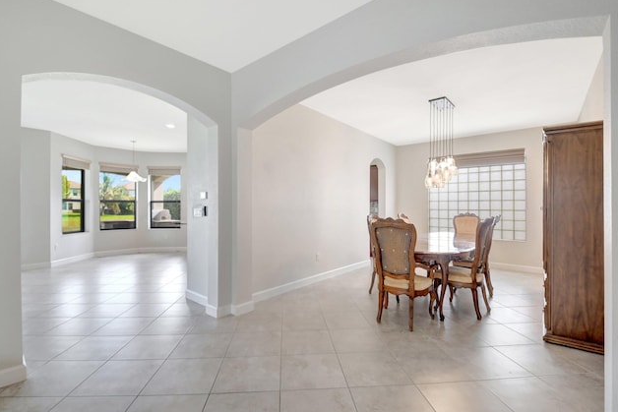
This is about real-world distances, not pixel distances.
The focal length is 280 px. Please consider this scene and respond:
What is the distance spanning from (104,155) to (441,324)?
805 centimetres

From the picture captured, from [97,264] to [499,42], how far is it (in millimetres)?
7373

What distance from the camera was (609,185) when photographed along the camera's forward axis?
137cm

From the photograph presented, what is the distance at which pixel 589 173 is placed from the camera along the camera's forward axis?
7.26ft

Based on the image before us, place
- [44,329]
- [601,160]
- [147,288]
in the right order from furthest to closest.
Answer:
[147,288] > [44,329] > [601,160]

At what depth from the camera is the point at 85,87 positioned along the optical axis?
11.5 feet

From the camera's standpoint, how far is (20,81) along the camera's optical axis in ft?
6.20

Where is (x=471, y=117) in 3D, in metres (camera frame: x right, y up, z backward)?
(2.68, 1.46, -4.56)

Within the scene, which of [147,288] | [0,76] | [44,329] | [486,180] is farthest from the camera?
[486,180]

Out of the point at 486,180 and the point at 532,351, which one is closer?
the point at 532,351

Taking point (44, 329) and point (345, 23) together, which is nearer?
point (345, 23)

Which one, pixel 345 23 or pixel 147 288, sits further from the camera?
pixel 147 288

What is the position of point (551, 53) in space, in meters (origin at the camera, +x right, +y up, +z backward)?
(2.33, 1.46, -2.65)

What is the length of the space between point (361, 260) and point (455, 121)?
3.01 metres

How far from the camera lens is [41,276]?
15.8 ft

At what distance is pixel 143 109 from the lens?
426 centimetres

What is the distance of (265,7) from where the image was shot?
2.10 metres

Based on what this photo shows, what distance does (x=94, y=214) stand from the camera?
6823 mm

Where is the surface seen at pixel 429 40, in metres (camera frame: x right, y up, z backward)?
(0.76, 1.04, -1.74)

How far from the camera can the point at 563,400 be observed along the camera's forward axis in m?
1.70

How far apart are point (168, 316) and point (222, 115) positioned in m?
2.28

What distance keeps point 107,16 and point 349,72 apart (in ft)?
6.45

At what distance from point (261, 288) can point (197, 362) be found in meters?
1.46
